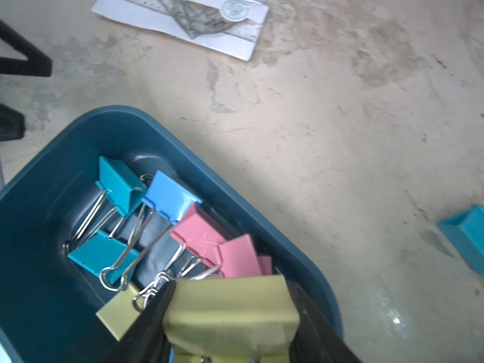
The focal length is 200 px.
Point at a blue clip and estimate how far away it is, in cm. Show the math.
Location: (167, 197)
Opposite edges: (160, 214), (180, 185)
Apparent size = √((180 − 160)² + (214 − 185)²) = 35 px
True size ≈ 3.2 cm
Depth = focal length × true size ÷ apparent size = 200 × 3.2 ÷ 35 = 18.3 cm
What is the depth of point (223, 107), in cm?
23.5
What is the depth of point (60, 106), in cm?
24.3
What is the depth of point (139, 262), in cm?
19.7
